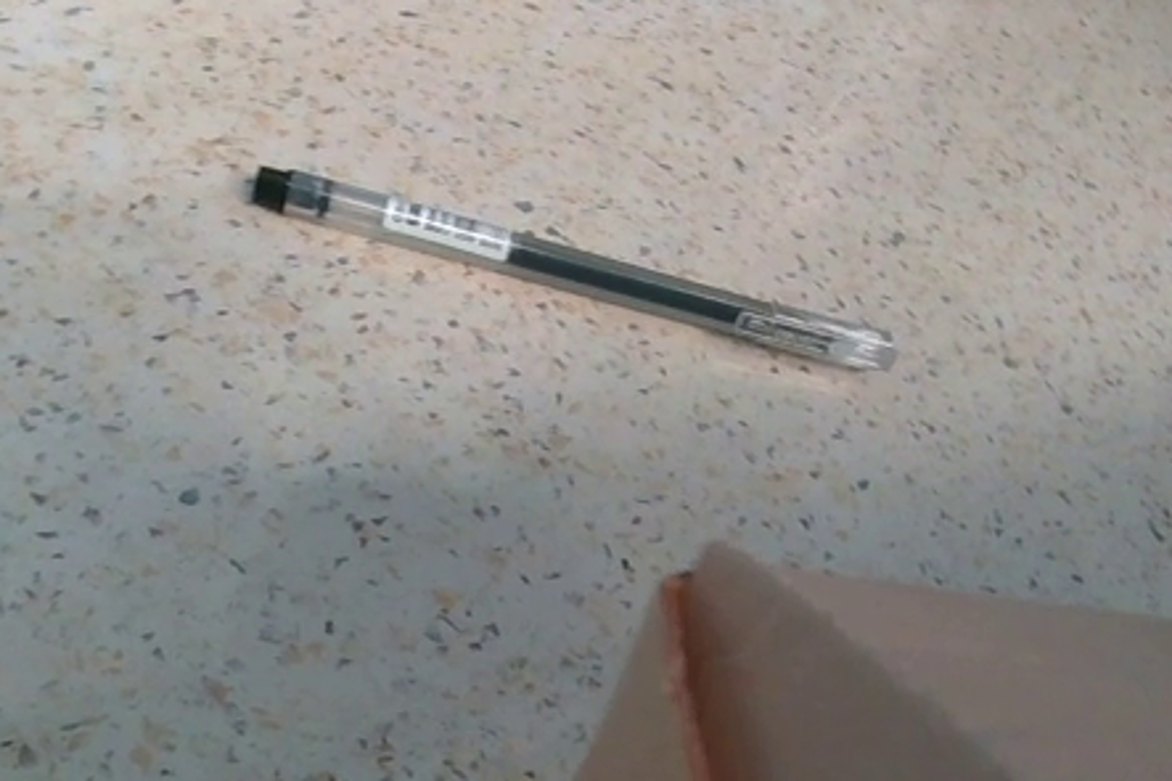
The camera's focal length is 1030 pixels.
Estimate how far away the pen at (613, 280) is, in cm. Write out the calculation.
Real size: about 14.3 cm
Opposite edges: (254, 181), (892, 357)
Size in pixels = sqrt((892 - 254)^2 + (357 - 181)^2) = 662 px
Distance = focal length * real size / size in pixels = 1030 * 14.3 / 662 = 22.2 cm
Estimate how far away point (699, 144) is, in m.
0.267
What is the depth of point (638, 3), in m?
0.297
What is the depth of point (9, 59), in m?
0.208
